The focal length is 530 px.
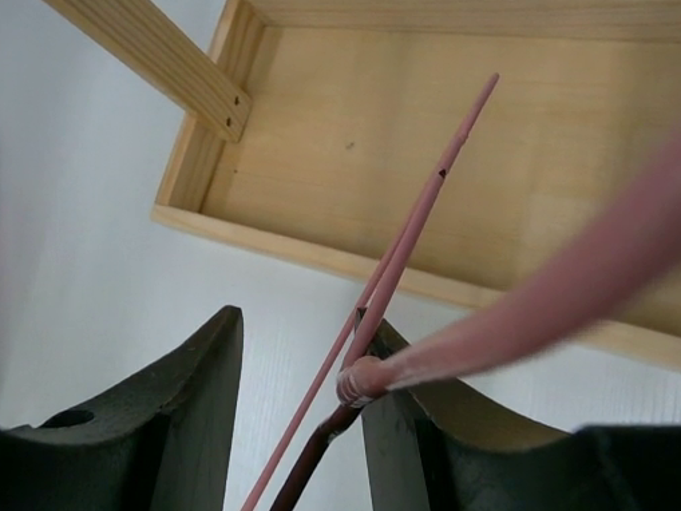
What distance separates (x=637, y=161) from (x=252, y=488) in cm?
37.5

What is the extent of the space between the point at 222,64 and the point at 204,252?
0.173 meters

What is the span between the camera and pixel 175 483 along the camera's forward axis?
74 millimetres

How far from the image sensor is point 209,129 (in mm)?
473

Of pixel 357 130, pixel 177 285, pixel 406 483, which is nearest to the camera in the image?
pixel 406 483

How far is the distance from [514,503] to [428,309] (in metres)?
0.353

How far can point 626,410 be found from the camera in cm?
33.9

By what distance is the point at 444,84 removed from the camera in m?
0.427

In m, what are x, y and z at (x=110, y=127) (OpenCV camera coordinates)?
(-0.259, -0.144, 0.572)

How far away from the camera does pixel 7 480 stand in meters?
0.038

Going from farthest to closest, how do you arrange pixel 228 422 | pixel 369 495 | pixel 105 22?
1. pixel 369 495
2. pixel 105 22
3. pixel 228 422

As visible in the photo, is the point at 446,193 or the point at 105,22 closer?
the point at 105,22

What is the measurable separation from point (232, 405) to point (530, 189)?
31.5cm

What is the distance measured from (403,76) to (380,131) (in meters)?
0.051

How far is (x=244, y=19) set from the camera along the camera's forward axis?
0.481m

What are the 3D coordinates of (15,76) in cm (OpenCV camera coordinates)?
(-43.2, -23.7, 66.4)

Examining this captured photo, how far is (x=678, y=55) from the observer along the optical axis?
367 mm

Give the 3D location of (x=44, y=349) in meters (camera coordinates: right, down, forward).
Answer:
(-0.314, 0.100, 0.538)

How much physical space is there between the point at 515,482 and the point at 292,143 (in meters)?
0.444

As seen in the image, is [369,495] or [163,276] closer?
[369,495]

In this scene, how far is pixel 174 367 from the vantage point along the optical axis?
97 millimetres

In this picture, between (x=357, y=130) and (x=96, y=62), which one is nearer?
(x=357, y=130)

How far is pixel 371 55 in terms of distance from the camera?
0.459 metres
